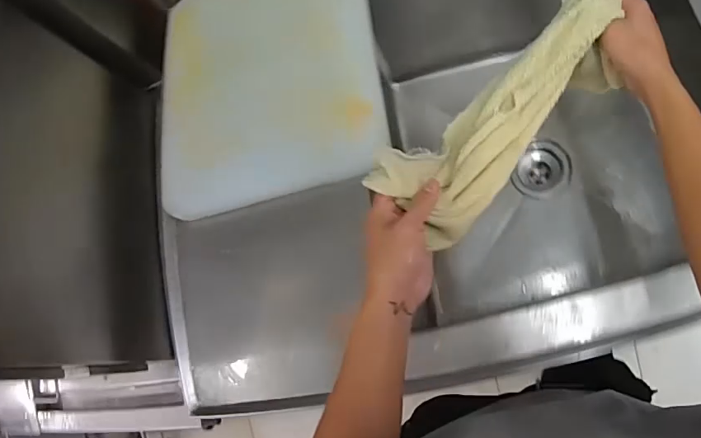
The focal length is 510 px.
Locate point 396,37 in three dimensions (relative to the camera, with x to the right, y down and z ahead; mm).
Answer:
(89, -392, 1044)

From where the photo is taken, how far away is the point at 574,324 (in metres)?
0.536

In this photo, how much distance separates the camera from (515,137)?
1.563 ft

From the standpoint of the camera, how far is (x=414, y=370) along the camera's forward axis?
59.6 cm

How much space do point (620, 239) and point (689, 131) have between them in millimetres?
485

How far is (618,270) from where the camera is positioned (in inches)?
31.46

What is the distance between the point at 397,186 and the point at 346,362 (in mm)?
176

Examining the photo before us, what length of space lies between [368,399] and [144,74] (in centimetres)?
71.2

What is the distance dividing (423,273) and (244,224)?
0.376 metres

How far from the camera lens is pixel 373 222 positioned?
475mm

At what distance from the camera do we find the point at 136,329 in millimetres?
750

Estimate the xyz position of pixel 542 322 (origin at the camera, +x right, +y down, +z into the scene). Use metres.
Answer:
(0.218, 0.122, 0.547)

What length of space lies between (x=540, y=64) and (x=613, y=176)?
0.500m

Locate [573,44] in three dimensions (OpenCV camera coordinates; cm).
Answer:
(20.7, -16.8, 42.6)

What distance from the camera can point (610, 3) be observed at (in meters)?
0.416

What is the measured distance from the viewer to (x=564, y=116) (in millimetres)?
868

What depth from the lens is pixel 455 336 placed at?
57.0 centimetres
